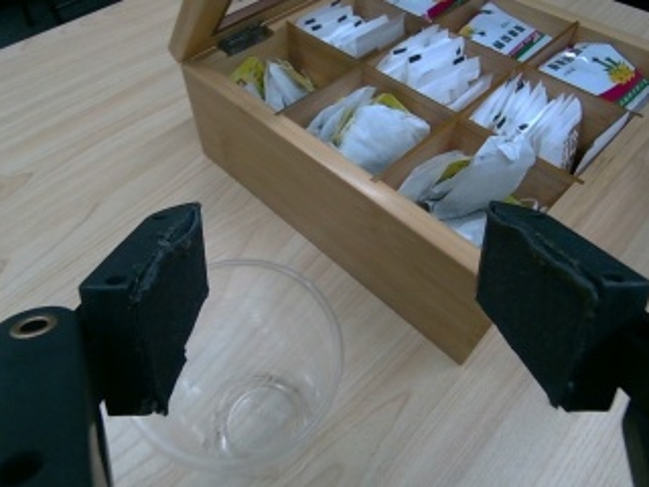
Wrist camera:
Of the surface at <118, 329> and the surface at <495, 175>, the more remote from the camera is the surface at <495, 175>.
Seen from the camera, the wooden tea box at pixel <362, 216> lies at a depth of two hundred eighteen millimetres.
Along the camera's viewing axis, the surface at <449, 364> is two hundred thirty-five millimetres out.
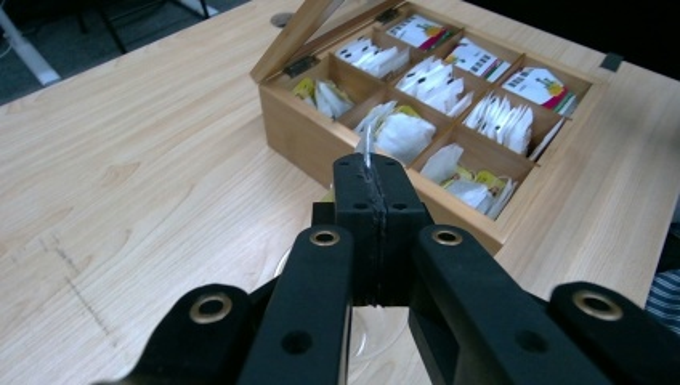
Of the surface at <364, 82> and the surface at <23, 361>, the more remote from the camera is the surface at <364, 82>.
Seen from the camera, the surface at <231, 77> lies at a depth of four hundred twenty-five millimetres.
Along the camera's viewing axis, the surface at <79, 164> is three hundred thirty-four millimetres out.
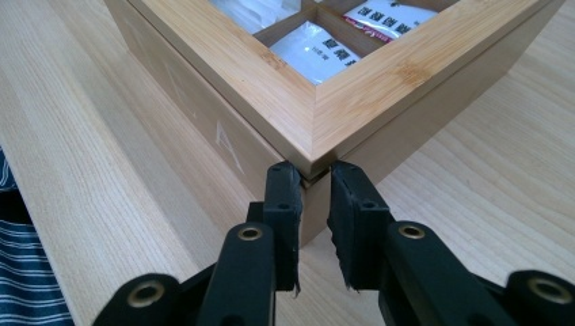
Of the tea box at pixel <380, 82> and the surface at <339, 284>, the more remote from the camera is the surface at <339, 284>.
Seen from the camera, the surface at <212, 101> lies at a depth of one hundred thirty-two millimetres.
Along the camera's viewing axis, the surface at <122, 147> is two hundred three millimetres out.
